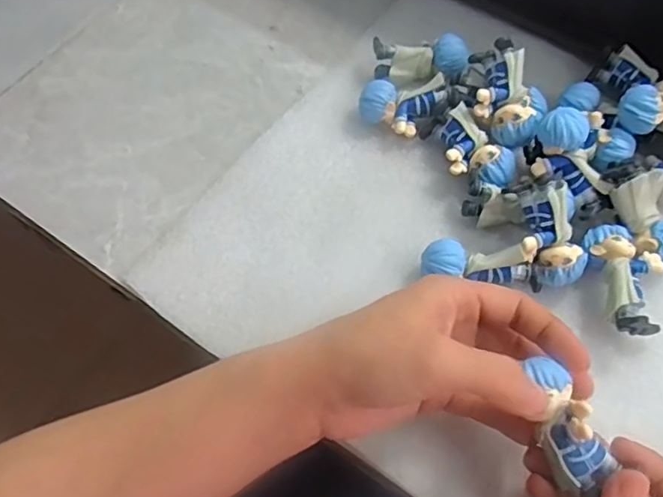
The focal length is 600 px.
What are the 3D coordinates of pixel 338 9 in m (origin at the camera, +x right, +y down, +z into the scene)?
(0.005, -0.181, 0.453)

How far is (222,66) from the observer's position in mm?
428

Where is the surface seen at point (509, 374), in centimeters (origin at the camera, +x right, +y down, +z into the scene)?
(6.9, 4.8, 22.9)

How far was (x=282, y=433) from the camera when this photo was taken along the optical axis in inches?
10.01

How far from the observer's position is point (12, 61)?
16.78 inches

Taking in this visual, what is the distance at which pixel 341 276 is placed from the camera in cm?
34.6

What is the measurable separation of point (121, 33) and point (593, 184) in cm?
34.5

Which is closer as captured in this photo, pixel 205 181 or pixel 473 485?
pixel 473 485

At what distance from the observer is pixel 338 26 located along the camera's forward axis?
1.462 ft

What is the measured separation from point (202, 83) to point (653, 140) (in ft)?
0.984

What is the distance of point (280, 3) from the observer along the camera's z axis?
458 mm

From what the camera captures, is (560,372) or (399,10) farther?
(399,10)

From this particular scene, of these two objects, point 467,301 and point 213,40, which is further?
point 213,40

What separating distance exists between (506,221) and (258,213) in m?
0.149

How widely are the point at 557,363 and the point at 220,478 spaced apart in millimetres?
155

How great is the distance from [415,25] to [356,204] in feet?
0.552

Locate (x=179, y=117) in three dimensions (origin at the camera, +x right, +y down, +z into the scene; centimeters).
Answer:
(-10.3, -8.9, 40.6)

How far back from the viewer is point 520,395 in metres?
0.232

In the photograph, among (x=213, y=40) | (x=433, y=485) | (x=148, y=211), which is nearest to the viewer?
(x=433, y=485)

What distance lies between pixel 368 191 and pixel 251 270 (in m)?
0.089

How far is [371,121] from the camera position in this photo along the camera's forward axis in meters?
0.385

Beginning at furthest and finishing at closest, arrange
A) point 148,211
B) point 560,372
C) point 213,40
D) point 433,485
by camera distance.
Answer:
point 213,40, point 148,211, point 433,485, point 560,372

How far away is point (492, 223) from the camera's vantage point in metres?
0.352
